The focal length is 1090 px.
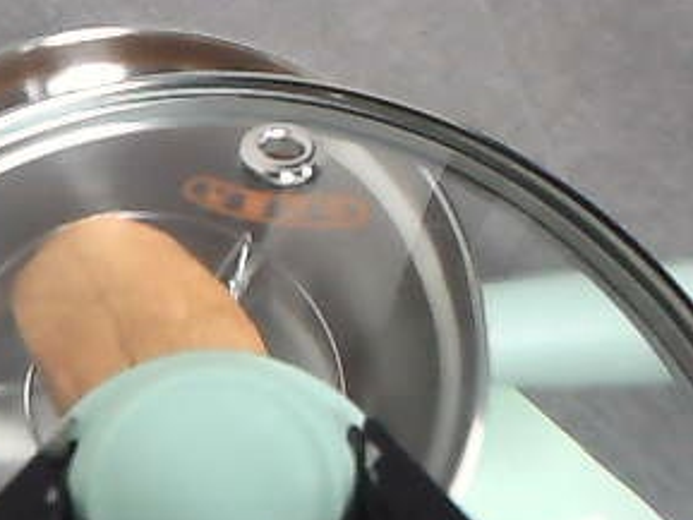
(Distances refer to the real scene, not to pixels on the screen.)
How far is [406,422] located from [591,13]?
1.138 ft

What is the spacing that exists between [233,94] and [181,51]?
0.104 meters

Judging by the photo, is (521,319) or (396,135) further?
(521,319)

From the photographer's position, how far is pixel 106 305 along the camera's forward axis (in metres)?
0.185

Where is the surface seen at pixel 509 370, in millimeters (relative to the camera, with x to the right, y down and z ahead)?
(41, 28, 283)

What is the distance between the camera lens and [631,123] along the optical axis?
47.2 cm

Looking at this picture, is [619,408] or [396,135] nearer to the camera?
[396,135]

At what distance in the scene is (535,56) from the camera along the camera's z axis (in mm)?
479

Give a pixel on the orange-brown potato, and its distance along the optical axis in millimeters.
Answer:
[128, 307], 185 millimeters

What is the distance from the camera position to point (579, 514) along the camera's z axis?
0.330m

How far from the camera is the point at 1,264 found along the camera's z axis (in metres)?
0.182

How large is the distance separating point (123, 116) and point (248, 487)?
3.49 inches

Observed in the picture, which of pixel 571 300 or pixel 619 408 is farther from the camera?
pixel 619 408

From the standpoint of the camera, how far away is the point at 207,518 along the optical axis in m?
0.107

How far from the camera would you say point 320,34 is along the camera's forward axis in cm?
46.5

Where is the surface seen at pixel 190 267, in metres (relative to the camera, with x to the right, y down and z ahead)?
(-0.027, 0.001, 0.187)

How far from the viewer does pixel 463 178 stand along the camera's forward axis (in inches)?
7.27

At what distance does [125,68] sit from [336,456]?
183 mm
